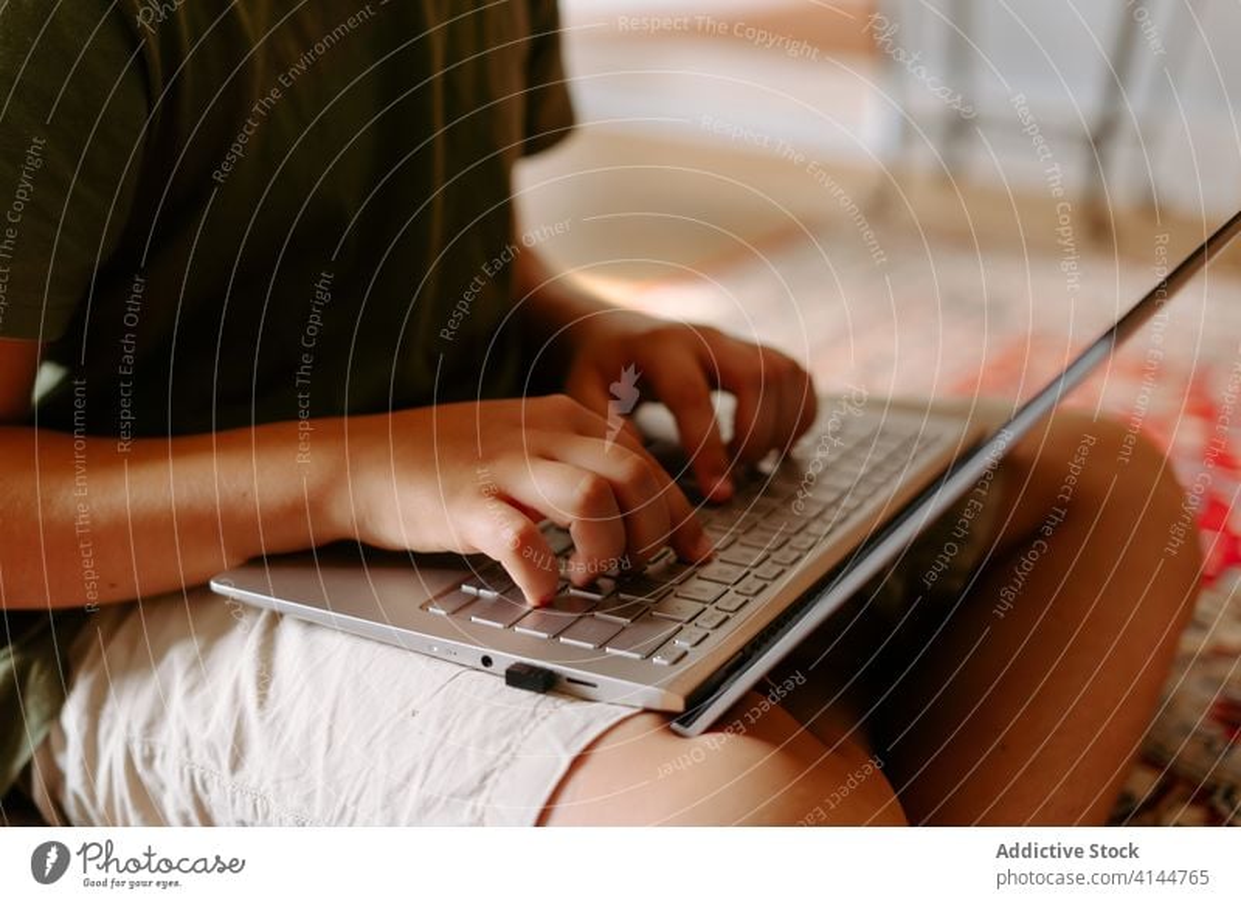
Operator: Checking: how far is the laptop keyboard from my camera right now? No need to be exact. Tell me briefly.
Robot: That's 86 cm.
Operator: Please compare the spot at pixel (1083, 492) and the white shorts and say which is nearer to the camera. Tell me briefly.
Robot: The white shorts is the nearer one.
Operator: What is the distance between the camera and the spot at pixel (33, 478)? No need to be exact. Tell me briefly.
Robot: Maybe 85 cm.
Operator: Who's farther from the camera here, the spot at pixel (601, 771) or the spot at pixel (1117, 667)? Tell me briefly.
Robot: I'd go with the spot at pixel (1117, 667).
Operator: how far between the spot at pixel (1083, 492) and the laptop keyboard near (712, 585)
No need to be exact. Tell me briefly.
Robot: About 25 cm apart.
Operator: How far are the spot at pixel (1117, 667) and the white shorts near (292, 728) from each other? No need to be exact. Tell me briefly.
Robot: Roughly 42 cm.
